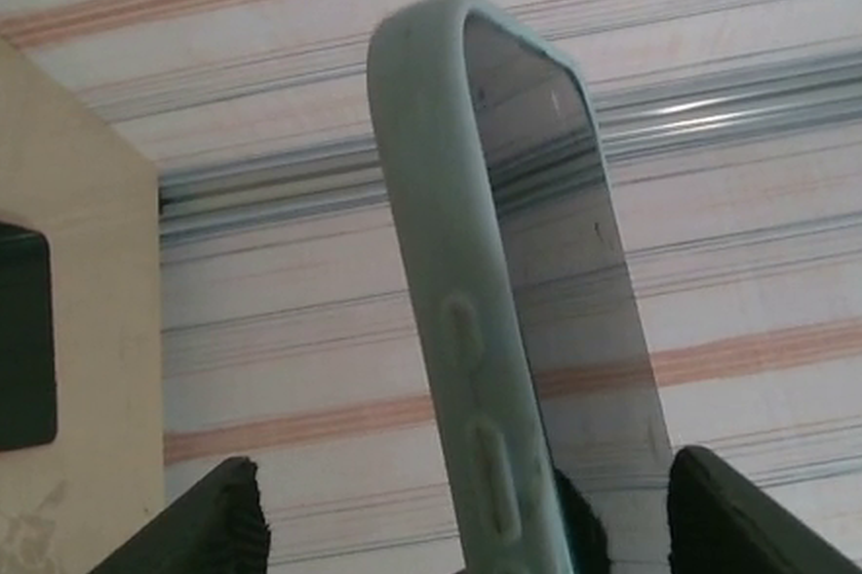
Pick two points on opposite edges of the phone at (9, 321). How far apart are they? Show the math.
Actual size ≈ 14.6 cm
Edge pixels: (6, 222), (15, 450)
Size in pixels = √((15 - 6)² + (450 - 222)²) = 228 px
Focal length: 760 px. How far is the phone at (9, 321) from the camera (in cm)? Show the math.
Depth = focal length · actual size / size in pixels = 760 · 14.6 / 228 = 48.7 cm
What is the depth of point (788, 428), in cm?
70.6
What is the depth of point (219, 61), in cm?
62.4
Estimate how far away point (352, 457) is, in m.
0.73
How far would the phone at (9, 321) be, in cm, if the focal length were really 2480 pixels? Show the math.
Depth = focal length · actual size / size in pixels = 2480 · 14.6 / 228 = 158.8 cm
